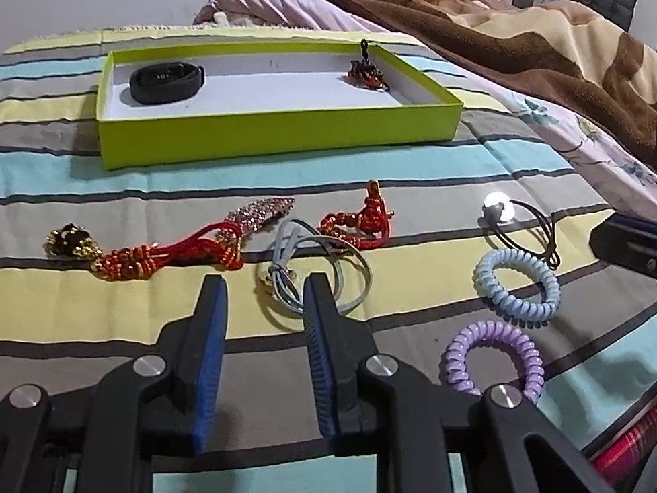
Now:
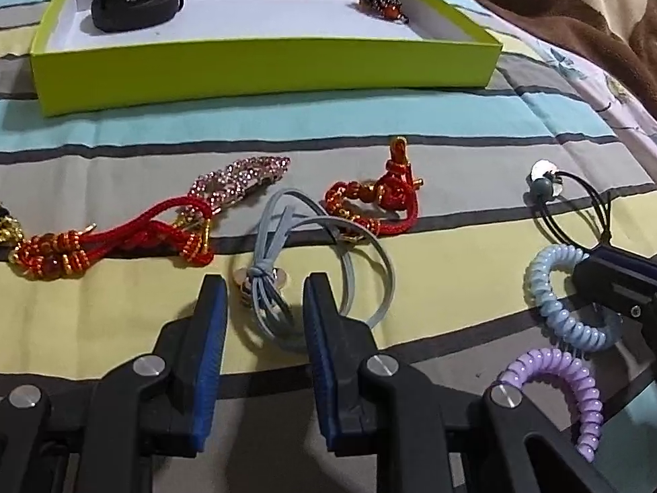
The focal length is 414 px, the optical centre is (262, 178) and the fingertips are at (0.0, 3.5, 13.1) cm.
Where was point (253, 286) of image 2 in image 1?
[274, 278]
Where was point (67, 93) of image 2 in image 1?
[124, 152]
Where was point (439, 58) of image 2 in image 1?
[411, 119]
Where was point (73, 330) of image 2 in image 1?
[146, 313]
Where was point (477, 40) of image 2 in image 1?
[444, 101]
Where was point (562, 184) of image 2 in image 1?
[514, 210]
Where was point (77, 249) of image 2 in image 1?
[148, 258]
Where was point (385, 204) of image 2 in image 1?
[364, 228]
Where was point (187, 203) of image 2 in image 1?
[224, 227]
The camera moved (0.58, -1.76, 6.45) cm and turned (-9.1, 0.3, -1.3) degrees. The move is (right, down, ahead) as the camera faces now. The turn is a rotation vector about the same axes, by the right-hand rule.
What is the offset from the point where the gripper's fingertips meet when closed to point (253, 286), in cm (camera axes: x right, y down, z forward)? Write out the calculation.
Match in image 1: (274, 278)
Lens distortion: small
Corrected for the turn = (274, 278) rotated by (9.1, -0.3, 1.3) degrees = (270, 211)
Shift in y = 211 − 286 = -75 px
Pixels from centre = 211 − 178 = 33 px
Depth = (focal length × move down − pixels from centre × move ahead) / shift = (414 × (-1.76) − 33 × 6.45) / (-75) = (-728.64 − 212.85) / (-75) = -941.49 / (-75) = 12.6 cm
Right of the camera = (x − centre x) × depth / focal length = (253 − 262) × 12.6 / 414 = -0.3 cm
Down from the camera = (y − centre y) × depth / focal length = (286 − 178) × 12.6 / 414 = 3.3 cm
Offset = (right, down, depth) − fingertips = (-0.3, 3.3, 12.6) − (0.0, 3.5, 13.1) = (-0.3, -0.2, -0.5) cm
Would closing now pinch that exact spot? yes
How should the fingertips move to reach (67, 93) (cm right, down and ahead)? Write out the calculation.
Match in image 1: (124, 152)
Lens distortion: too large to triangulate
Estimated depth ≈ 17.7 cm
Right of the camera ≈ -9.2 cm
Down from the camera ≈ -4.0 cm
Offset = (right, down, depth) − fingertips = (-9.2, -4.0, 17.7) − (0.0, 3.5, 13.1) = (-9.2, -7.5, 4.6) cm
Would closing now pinch that exact spot? no
